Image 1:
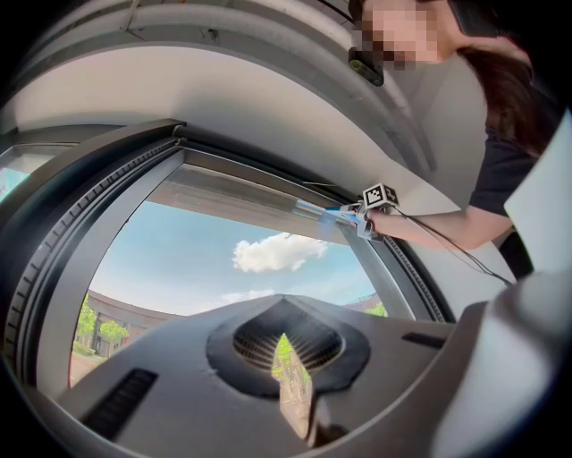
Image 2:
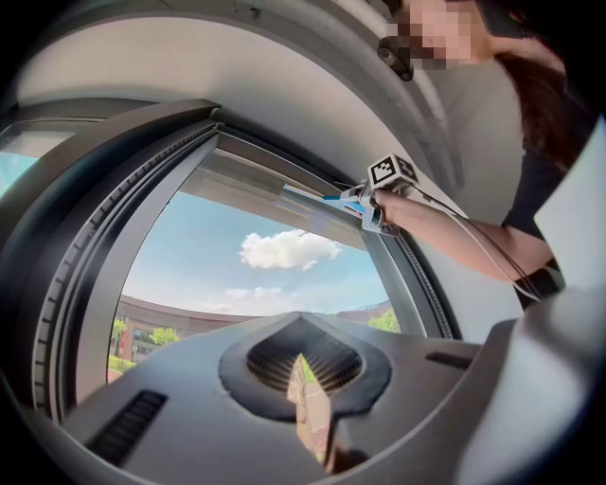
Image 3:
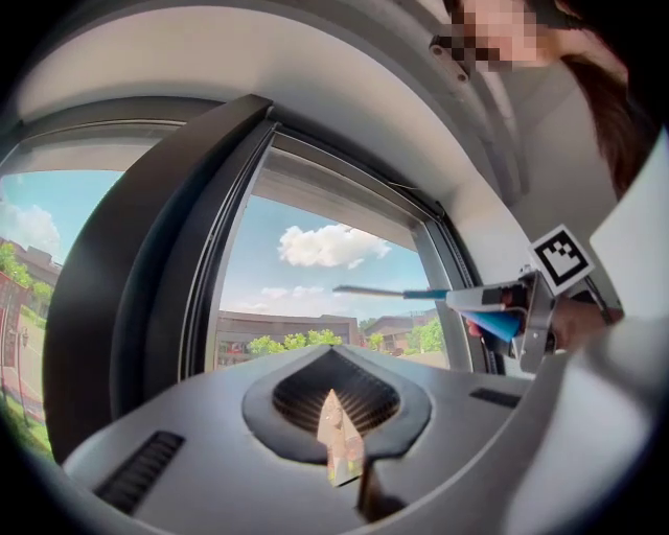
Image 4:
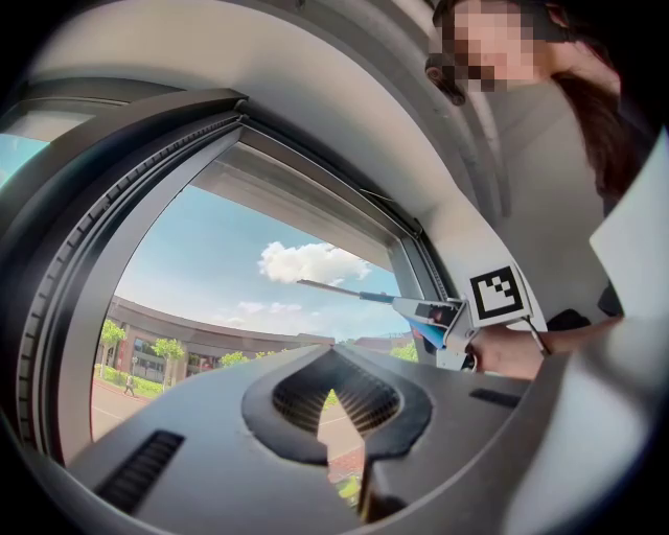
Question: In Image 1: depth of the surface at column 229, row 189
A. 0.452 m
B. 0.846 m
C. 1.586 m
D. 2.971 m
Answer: A. 0.452 m

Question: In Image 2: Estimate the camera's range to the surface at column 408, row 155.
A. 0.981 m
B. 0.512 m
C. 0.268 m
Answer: B. 0.512 m

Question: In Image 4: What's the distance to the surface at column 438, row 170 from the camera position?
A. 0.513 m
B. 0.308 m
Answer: A. 0.513 m

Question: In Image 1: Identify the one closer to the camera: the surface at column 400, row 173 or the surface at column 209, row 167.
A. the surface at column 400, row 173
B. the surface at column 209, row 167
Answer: B. the surface at column 209, row 167

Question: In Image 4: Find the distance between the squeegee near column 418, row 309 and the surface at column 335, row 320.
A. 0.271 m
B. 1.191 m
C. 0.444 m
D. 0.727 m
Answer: A. 0.271 m

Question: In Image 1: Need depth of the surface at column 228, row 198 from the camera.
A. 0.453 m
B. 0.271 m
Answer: A. 0.453 m

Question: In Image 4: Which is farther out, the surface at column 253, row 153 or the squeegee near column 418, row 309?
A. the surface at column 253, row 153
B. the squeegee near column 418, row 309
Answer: A. the surface at column 253, row 153

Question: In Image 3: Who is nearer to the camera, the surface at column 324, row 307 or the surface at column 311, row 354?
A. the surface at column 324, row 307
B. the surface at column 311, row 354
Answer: B. the surface at column 311, row 354

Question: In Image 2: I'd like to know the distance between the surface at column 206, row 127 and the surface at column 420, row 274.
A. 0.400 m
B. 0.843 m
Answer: B. 0.843 m

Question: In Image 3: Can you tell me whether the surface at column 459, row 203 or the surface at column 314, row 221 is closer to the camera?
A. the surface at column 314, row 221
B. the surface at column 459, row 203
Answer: A. the surface at column 314, row 221

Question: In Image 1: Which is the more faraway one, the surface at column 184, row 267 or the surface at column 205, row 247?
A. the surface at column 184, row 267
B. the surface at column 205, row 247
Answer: B. the surface at column 205, row 247

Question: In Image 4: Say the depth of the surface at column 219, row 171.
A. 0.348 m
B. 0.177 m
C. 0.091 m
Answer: A. 0.348 m

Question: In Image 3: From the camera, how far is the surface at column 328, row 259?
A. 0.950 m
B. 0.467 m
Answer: B. 0.467 m

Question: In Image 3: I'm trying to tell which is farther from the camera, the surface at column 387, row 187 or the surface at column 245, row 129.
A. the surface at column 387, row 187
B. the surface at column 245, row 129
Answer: A. the surface at column 387, row 187

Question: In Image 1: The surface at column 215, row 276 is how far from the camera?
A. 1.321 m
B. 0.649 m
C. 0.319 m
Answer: C. 0.319 m

